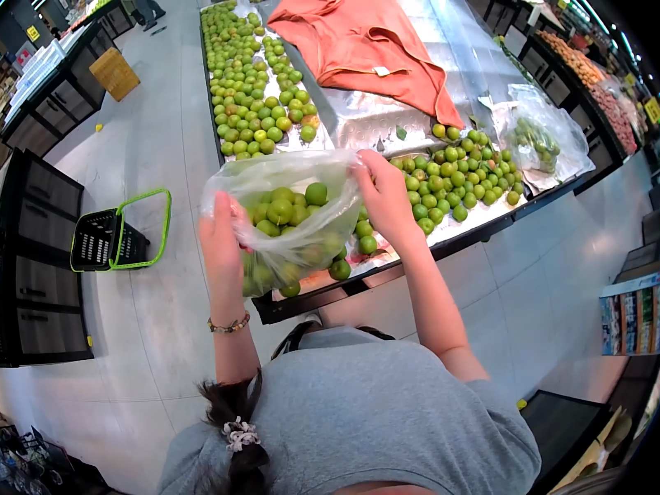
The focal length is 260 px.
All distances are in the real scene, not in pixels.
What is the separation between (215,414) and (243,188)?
0.27 meters

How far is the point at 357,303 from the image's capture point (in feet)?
4.89

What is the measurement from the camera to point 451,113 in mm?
572

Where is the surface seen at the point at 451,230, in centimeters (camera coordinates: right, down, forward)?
(28.7, -3.9, 54.9)

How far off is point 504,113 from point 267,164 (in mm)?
803

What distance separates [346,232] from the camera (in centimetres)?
39.9

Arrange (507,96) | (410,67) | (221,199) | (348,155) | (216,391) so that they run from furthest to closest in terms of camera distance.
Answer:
(507,96) > (410,67) > (348,155) > (221,199) > (216,391)

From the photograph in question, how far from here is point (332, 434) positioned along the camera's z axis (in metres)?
0.17

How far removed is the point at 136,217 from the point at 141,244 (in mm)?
471

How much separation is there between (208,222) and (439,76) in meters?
0.68

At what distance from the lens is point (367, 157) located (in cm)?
29.1

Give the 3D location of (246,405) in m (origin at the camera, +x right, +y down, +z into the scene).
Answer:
(-0.074, 0.149, 0.195)

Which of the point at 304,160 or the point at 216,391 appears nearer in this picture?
the point at 216,391

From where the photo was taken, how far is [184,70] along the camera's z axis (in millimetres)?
1992

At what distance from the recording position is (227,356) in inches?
11.63

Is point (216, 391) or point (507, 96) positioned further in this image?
point (507, 96)

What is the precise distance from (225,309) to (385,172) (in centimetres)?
24.8

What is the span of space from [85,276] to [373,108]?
2.38 meters

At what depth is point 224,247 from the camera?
0.848 ft

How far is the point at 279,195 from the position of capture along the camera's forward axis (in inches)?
15.17

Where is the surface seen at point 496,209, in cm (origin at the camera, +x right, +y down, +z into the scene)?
(45.9, -10.2, 58.2)

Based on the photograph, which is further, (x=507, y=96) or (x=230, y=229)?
(x=507, y=96)

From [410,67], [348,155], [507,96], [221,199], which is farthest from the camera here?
[507,96]
